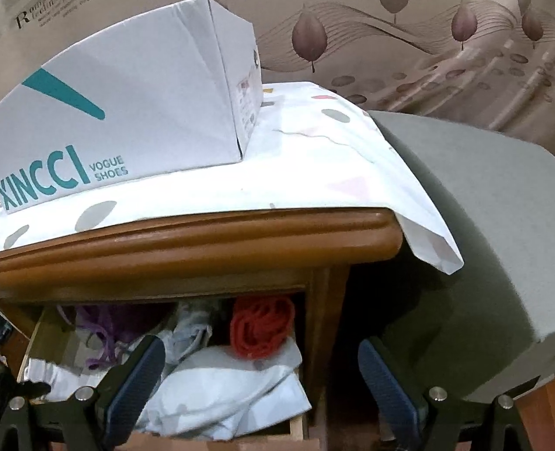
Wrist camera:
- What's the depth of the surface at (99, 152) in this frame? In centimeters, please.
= 15.7
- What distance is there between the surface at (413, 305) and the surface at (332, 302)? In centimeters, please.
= 12.8
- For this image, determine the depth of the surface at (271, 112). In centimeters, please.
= 26.8
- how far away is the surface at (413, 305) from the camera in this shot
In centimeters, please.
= 26.5
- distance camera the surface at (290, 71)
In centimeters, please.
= 42.2
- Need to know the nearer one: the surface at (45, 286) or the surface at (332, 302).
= surface at (45, 286)
